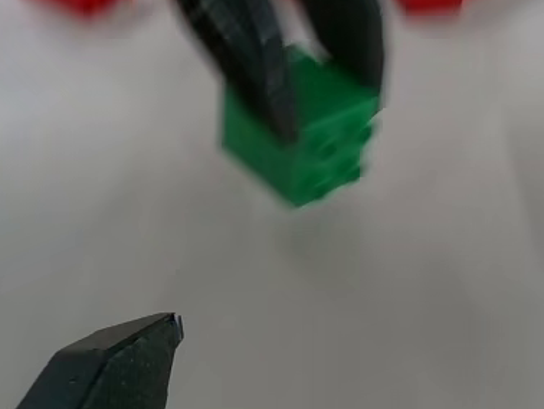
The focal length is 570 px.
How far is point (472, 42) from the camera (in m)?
0.275
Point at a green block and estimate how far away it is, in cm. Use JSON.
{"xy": [304, 133], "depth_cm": 15.7}
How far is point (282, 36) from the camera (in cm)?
13.4
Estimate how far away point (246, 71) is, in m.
0.136
